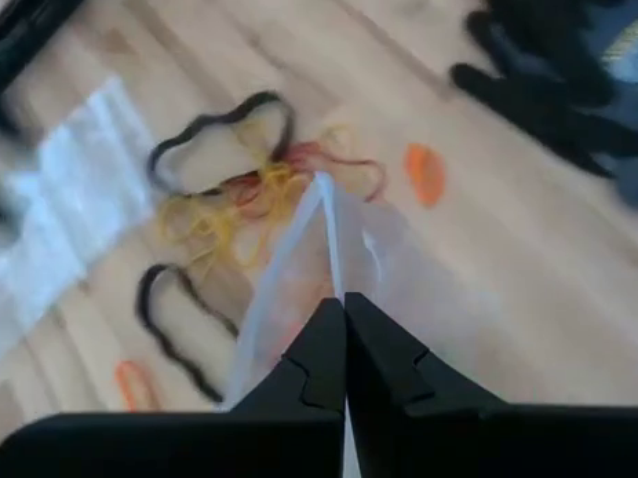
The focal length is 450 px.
Operator: Of pixel column 316, row 170 and pixel column 365, row 324, which is a longer way from the camera?
A) pixel column 365, row 324
B) pixel column 316, row 170
Robot: B)
Operator: What depth does the camera see pixel column 595, row 270 at?
A) 0.290 meters
B) 0.188 meters
C) 0.448 meters
Robot: A)
Operator: Please tell me the depth of pixel column 343, row 94 as seen from the camera.
A) 0.097 meters
B) 0.190 meters
C) 0.372 meters
Robot: C)
Operator: For this photo, is pixel column 408, row 99 or pixel column 7, row 42 closer to the camera?
A) pixel column 7, row 42
B) pixel column 408, row 99
Robot: B)
Operator: Give the depth of pixel column 22, row 86 relative to the camera.
A) 0.261 meters
B) 0.987 meters
C) 1.921 meters
D) 0.507 meters
Robot: D)
